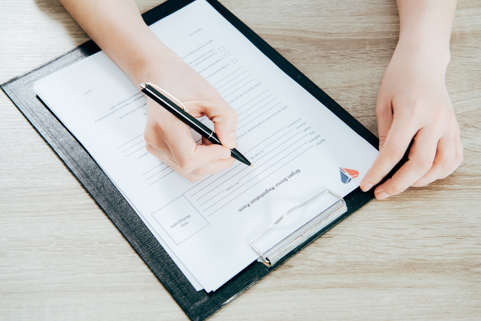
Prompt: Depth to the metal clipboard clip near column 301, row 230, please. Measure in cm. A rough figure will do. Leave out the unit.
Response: 34

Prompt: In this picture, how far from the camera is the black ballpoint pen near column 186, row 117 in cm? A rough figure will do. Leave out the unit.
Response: 33

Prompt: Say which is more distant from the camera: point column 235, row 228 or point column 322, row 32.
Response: point column 322, row 32

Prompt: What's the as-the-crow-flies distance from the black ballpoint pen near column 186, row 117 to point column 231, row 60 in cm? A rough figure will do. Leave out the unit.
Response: 14

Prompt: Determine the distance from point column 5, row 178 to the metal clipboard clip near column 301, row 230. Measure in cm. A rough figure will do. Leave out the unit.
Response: 32

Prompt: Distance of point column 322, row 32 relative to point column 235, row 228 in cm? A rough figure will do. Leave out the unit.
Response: 27

